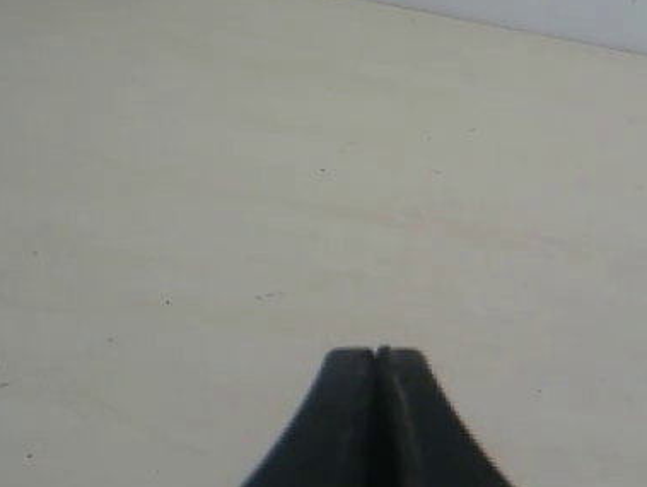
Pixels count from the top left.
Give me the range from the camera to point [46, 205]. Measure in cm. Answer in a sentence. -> It's 40.8 cm away.
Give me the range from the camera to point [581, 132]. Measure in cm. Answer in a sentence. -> It's 54.8 cm away.
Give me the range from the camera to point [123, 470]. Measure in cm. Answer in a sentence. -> It's 30.8 cm away.
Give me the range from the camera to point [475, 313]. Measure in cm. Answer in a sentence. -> It's 39.7 cm away.
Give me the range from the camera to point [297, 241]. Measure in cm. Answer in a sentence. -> It's 41.6 cm away.
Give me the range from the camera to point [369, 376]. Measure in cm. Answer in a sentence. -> It's 10.6 cm away.
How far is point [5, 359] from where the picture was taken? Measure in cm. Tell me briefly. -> Approximately 33.7 cm.
